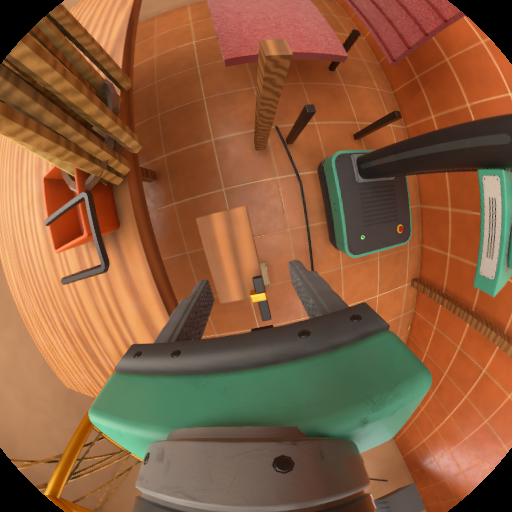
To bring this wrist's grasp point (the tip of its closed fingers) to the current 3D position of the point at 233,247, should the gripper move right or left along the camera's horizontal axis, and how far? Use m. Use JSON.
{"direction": "left", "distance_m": 0.025}

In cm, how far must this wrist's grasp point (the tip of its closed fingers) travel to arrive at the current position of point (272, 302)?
103.7

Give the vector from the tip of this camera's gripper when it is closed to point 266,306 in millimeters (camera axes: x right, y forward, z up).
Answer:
(20, 80, -46)

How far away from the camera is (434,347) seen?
953 mm

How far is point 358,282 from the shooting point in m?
1.165

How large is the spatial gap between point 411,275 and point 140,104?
231.3 cm

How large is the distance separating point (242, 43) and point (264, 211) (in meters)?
0.845

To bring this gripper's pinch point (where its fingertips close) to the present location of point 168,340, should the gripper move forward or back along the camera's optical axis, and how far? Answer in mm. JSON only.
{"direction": "back", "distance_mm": 93}

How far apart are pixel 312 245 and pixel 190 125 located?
1008mm

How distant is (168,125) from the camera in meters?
0.878

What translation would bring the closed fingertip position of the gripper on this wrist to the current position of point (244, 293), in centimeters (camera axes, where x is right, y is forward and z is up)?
(-1.1, 9.0, -2.9)

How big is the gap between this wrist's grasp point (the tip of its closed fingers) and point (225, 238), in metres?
0.091

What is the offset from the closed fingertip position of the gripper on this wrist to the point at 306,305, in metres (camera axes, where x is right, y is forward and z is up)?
(0.040, -0.059, -0.009)

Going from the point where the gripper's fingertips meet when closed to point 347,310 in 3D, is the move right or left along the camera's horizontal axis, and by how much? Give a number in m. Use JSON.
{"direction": "right", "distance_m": 0.042}

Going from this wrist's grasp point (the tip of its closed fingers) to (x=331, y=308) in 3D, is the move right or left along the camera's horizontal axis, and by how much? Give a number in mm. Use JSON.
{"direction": "right", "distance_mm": 44}

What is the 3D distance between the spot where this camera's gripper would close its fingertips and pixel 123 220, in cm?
22.8

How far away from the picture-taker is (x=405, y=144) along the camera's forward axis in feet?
1.295

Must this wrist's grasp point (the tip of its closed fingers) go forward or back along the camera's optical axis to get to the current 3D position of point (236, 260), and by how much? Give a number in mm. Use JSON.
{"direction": "forward", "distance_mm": 77}

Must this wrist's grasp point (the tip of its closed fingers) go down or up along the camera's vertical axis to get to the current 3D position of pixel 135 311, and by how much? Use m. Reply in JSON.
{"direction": "down", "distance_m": 0.076}

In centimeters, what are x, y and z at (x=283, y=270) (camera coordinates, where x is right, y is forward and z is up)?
(16.2, 112.6, -8.6)
